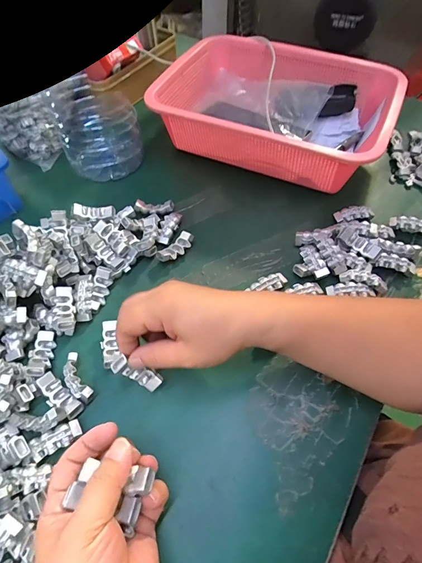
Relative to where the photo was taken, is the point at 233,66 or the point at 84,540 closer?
the point at 84,540

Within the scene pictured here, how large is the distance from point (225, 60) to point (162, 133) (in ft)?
0.529

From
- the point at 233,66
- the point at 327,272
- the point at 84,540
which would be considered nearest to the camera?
the point at 84,540

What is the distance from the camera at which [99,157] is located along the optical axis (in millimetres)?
467

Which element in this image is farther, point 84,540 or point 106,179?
point 106,179

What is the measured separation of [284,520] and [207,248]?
0.872 feet

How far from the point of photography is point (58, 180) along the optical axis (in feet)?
1.583

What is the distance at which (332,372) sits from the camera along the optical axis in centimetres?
28.9

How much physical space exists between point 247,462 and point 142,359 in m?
0.119

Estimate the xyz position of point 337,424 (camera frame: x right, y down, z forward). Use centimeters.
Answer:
(10.8, 12.2, 29.7)

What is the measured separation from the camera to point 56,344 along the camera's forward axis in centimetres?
34.1

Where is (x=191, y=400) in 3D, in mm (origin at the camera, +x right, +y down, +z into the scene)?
(-17, 104, 305)

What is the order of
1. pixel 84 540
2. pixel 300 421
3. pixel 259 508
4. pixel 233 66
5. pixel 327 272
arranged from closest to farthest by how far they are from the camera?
pixel 84 540, pixel 259 508, pixel 300 421, pixel 327 272, pixel 233 66

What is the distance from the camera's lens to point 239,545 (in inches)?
9.95

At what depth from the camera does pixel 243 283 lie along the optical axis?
377 mm

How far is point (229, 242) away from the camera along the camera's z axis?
41.1 cm

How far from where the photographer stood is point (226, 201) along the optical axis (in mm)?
450

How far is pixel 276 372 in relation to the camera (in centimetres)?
32.5

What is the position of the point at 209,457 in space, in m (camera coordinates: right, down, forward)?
(-0.001, 0.142, 0.282)

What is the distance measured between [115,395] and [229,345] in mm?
126

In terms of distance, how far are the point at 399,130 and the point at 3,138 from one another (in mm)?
558

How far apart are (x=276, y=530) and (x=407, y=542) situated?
0.107 meters

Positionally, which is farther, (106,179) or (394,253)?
(106,179)
